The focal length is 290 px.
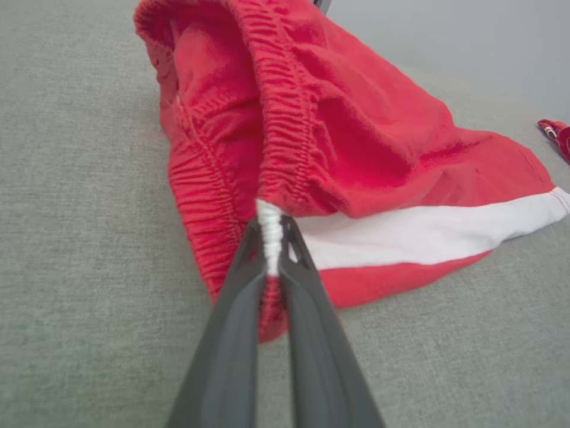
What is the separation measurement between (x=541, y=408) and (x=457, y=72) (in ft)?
2.70

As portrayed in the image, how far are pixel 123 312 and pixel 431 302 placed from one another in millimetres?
149

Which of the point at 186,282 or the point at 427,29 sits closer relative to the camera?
the point at 186,282

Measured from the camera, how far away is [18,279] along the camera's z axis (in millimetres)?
104

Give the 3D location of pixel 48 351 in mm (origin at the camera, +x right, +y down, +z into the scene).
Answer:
(-82, 48, 97)

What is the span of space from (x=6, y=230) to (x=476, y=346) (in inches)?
8.91

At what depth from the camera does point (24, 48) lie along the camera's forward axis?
176 mm

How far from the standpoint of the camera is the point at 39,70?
0.17 meters

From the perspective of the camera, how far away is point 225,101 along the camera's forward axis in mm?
108

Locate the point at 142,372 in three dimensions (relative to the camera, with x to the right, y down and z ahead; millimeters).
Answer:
(-51, 57, 103)

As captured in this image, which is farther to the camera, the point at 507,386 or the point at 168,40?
the point at 507,386

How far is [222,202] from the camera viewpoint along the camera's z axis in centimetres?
11.0

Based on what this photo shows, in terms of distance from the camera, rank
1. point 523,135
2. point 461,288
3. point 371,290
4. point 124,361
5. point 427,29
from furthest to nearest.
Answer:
1. point 427,29
2. point 523,135
3. point 461,288
4. point 371,290
5. point 124,361

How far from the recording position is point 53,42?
7.41 inches

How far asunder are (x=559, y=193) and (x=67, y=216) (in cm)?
38.3

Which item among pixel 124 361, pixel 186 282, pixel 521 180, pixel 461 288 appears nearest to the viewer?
pixel 124 361

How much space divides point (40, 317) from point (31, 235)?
0.115ft

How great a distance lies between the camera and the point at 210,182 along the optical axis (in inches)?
4.32

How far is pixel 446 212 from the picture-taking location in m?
0.19

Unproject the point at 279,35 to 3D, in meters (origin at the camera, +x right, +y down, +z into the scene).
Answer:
(-0.002, -0.063, 0.100)

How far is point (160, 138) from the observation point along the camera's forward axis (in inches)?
6.36

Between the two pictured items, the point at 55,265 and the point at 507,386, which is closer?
the point at 55,265

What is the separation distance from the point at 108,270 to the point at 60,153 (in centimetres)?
7.0
